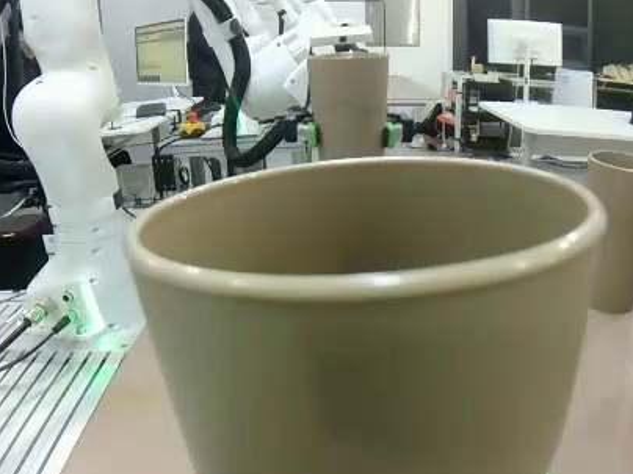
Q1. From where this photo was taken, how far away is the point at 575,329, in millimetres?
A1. Approximately 68 mm

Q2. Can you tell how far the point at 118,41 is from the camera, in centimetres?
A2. Approximately 488.6 cm

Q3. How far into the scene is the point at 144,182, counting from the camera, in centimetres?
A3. Approximately 242.4 cm

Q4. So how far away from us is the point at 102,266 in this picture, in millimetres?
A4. Approximately 799 mm

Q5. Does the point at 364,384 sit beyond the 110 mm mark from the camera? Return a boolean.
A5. False

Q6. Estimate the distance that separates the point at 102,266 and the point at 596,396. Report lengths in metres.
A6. Approximately 0.676 m

